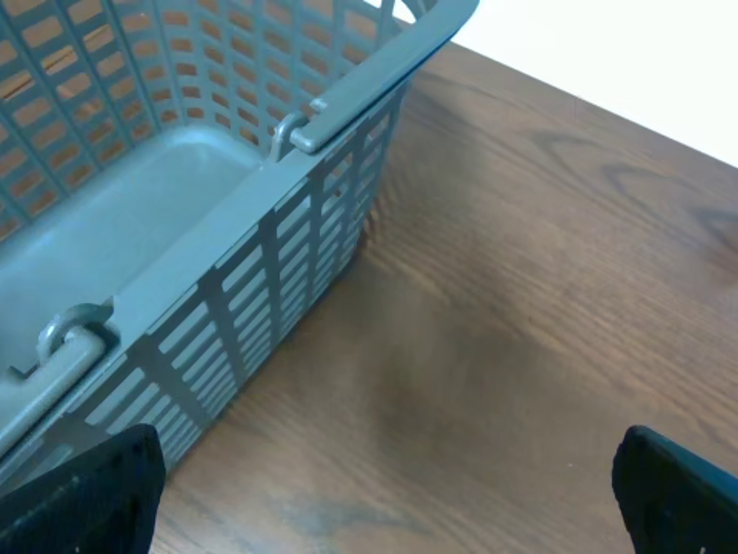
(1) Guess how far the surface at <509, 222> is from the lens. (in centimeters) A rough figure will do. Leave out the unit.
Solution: 52
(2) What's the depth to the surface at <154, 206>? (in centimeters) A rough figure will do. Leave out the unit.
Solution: 47
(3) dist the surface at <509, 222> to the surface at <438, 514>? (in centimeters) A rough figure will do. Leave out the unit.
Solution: 29
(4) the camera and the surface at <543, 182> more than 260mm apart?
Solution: Yes.
